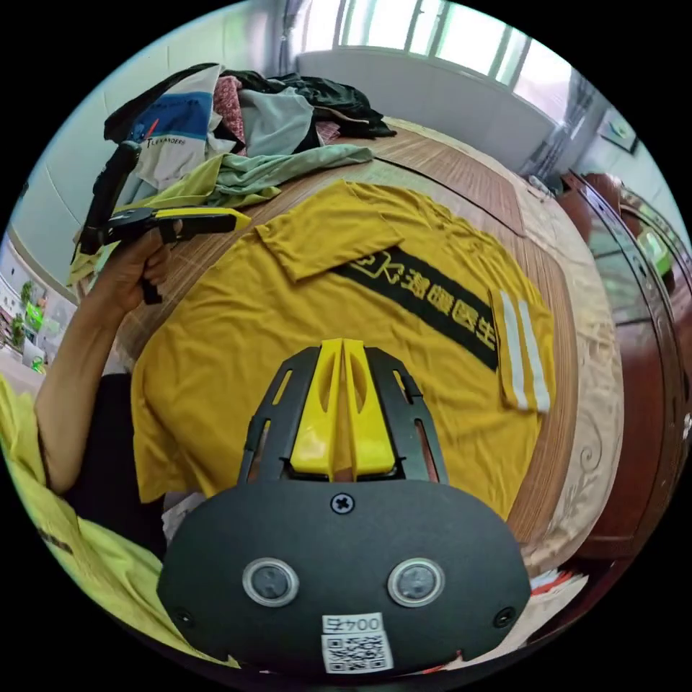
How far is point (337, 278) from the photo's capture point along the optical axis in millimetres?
281

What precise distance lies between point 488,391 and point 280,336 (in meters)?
0.302

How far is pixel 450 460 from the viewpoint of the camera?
211mm

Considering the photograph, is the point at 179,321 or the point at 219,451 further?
the point at 179,321

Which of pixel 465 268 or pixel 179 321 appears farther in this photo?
pixel 465 268

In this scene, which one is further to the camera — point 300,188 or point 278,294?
point 300,188

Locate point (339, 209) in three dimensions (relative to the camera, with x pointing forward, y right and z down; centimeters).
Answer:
(32.8, -1.5, -26.9)

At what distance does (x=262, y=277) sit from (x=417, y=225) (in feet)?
1.012

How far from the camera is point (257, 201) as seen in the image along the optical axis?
0.330 m

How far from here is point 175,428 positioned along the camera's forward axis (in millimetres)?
193

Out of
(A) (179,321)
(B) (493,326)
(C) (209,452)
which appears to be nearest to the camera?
(C) (209,452)

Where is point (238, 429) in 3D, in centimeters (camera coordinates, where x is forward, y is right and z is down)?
(20.2, -12.5, 9.2)

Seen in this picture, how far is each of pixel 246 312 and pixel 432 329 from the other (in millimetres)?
262

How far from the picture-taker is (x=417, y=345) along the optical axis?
0.259 m

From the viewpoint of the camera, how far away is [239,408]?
0.210 m

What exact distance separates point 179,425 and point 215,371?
0.298 ft

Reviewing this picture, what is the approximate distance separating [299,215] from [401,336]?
282 millimetres

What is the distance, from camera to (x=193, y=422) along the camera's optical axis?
0.198m

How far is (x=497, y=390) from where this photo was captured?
0.819 feet

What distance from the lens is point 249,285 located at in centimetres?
26.5

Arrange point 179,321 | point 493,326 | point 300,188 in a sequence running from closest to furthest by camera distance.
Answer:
point 179,321 → point 493,326 → point 300,188

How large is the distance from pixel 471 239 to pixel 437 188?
21.6 centimetres

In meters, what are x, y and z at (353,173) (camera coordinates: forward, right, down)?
(0.398, 0.017, -0.456)
